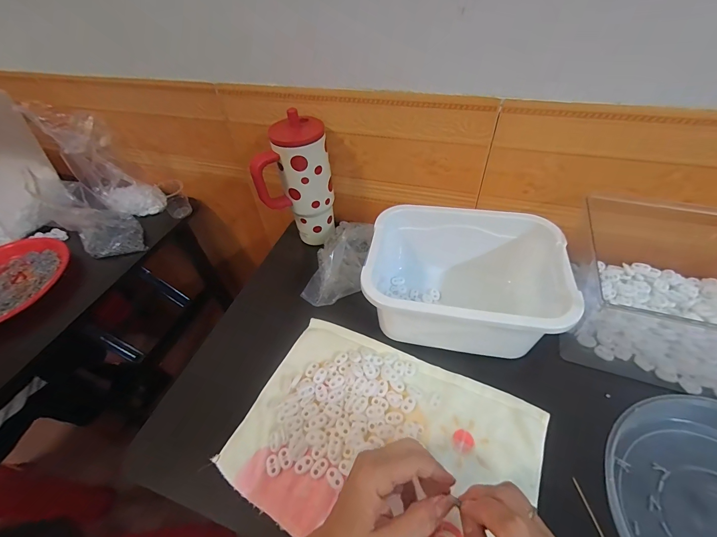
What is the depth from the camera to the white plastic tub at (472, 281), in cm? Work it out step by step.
Edge pixels: (360, 277), (583, 298)
Physical span across the view ≈ 32.1 cm
Span in pixels = sqrt((583 - 360)^2 + (298 - 277)^2) = 224 px
Focal length ≈ 320 px
Distance = focal length * physical span / span in pixels = 320 * 32.1 / 224 = 45.9 cm
